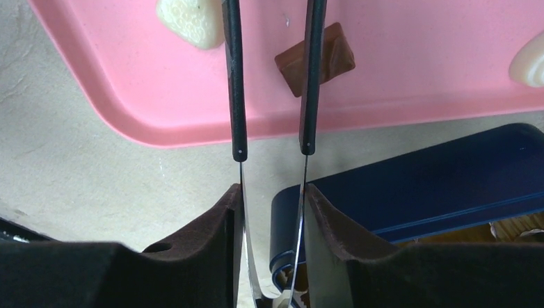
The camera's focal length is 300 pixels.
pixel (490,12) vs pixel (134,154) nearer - pixel (490,12)
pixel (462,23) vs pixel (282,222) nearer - pixel (462,23)
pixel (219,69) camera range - 6.3 inches
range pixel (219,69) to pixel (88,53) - 2.6 inches
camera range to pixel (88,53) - 6.0 inches
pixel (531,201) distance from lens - 5.8 inches
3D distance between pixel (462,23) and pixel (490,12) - 0.5 inches
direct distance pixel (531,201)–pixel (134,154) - 9.0 inches
